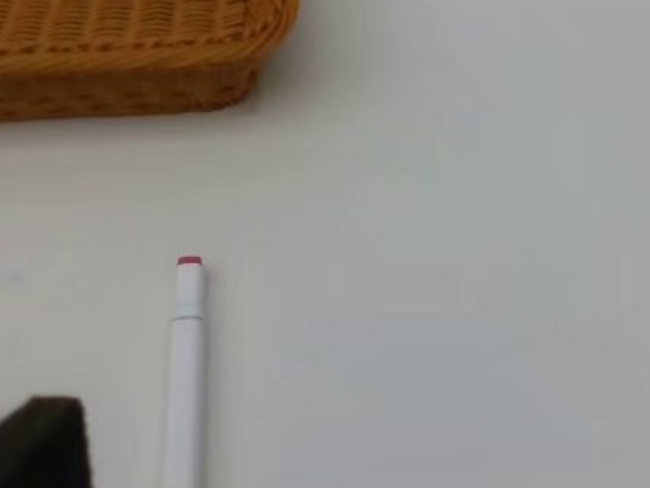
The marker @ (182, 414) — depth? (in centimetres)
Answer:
About 41.5 centimetres
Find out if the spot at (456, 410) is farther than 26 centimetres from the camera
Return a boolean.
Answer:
True
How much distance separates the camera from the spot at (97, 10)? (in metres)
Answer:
About 0.602 metres
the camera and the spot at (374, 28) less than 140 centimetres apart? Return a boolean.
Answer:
True
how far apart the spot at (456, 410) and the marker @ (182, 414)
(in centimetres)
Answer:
About 11.6 centimetres
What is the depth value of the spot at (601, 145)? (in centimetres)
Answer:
About 51.5 centimetres
